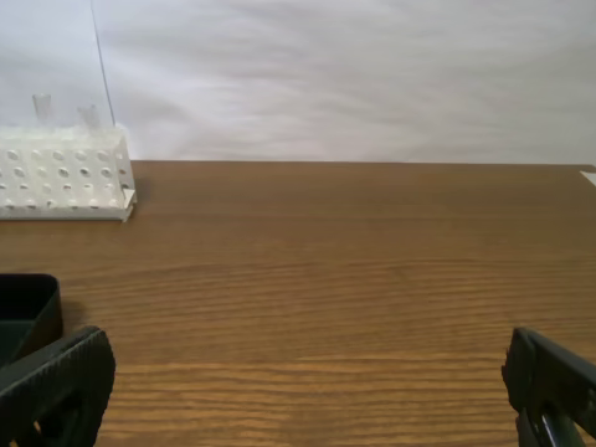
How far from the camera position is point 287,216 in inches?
19.51

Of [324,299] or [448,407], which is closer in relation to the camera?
[448,407]

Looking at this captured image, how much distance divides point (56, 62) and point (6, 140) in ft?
0.560

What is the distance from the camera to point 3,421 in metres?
0.067

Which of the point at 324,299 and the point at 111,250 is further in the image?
the point at 111,250

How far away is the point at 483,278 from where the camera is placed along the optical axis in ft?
1.345

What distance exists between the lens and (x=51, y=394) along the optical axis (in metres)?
0.077

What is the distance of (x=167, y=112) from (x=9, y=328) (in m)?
0.359

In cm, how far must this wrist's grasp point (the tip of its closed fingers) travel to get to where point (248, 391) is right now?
21.3

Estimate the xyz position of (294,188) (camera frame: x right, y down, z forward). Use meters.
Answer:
(-0.004, -0.049, 0.562)

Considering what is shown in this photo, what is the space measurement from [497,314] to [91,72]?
1.879ft

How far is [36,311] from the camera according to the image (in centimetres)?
32.7

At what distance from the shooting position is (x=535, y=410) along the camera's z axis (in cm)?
8.3

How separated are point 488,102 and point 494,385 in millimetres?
469

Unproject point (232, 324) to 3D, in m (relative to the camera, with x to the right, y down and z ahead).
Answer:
(-0.055, 0.085, 0.342)

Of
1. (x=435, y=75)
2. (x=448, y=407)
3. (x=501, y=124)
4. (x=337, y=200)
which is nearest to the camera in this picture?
(x=448, y=407)

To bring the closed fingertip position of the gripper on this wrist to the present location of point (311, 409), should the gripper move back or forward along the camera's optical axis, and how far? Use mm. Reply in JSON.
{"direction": "forward", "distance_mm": 180}

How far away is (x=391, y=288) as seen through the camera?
0.391 meters

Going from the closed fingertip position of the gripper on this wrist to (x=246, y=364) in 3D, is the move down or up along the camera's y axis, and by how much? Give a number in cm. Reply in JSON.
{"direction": "down", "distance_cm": 7.7}

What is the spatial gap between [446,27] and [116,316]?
545 millimetres

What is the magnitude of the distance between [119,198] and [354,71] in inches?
14.09

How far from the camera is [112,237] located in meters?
0.443

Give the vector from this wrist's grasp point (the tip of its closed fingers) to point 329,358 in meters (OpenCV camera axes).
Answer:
(0.022, 0.076, 0.218)

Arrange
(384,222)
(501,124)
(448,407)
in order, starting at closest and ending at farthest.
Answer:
(448,407) → (384,222) → (501,124)

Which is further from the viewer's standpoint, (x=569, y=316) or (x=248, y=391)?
(x=569, y=316)

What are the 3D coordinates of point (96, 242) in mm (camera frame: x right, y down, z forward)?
(-213, 20, 433)

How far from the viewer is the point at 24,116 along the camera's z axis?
0.572 m
